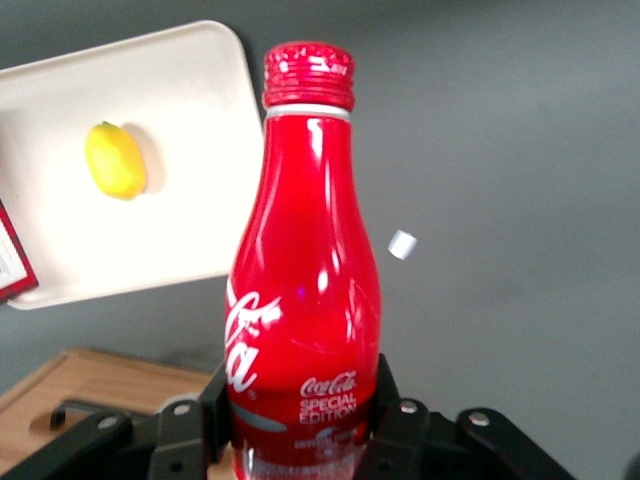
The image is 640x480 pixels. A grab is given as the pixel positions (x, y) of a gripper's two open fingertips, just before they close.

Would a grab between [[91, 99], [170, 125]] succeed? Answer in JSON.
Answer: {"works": false, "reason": "misses"}

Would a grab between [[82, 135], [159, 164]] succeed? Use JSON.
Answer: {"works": true}

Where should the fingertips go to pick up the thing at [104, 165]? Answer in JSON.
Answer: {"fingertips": [[107, 118], [132, 202]]}

